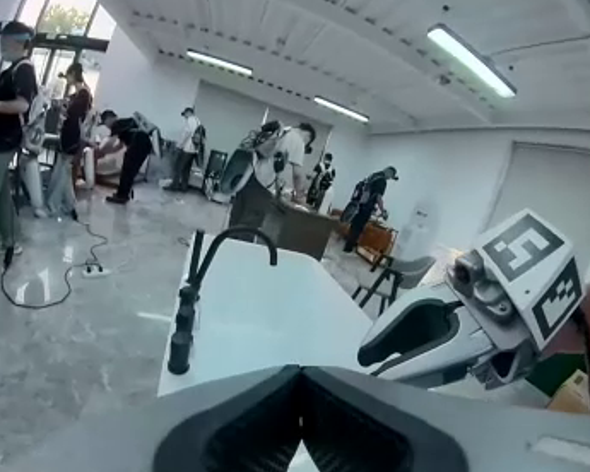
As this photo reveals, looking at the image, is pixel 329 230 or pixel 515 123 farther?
pixel 515 123

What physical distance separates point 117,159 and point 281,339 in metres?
5.578

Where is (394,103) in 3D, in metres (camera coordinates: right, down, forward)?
(1.894, -2.555, 4.473)

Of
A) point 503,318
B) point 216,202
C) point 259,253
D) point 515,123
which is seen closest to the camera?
point 503,318

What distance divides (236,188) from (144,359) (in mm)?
1472

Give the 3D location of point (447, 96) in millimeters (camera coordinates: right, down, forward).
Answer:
(2362, -2189, 3409)

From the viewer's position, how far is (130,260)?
6.445ft

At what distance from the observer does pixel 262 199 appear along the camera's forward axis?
7.263 ft

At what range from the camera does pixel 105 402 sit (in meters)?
0.811

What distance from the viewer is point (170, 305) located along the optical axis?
64.12 inches

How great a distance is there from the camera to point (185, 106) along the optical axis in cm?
477.5

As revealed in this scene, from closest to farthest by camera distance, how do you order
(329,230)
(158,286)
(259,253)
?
1. (259,253)
2. (158,286)
3. (329,230)

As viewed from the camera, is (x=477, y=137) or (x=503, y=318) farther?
(x=477, y=137)

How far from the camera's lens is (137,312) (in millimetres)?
1438

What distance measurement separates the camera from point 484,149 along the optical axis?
3478mm

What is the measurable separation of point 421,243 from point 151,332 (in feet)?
14.320

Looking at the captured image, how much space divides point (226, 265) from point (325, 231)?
1.371 metres

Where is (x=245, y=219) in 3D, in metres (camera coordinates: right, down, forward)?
(-0.443, -0.147, 2.275)

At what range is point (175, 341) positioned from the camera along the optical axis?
0.477m

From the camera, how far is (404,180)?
16.297 ft

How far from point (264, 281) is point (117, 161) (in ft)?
17.133

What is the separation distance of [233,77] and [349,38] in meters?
2.662

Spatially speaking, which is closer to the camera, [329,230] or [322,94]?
[329,230]
